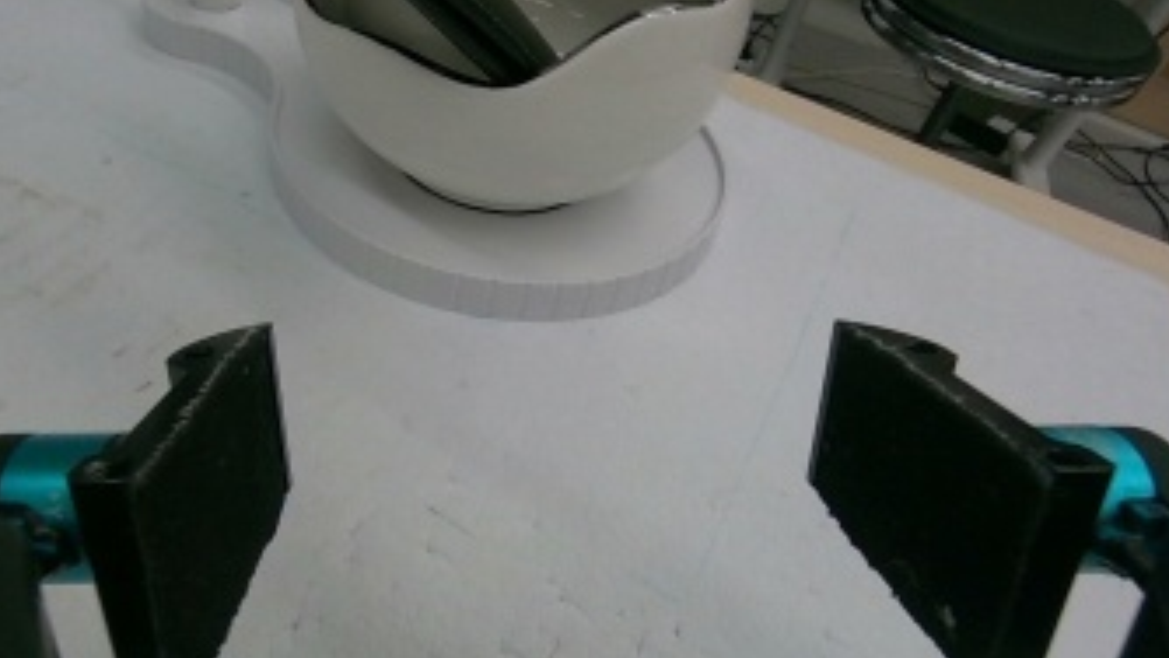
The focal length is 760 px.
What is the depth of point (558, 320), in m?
0.238
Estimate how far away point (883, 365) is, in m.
0.097
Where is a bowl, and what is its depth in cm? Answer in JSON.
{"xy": [523, 145], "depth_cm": 20.0}
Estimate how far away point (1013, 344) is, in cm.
26.4
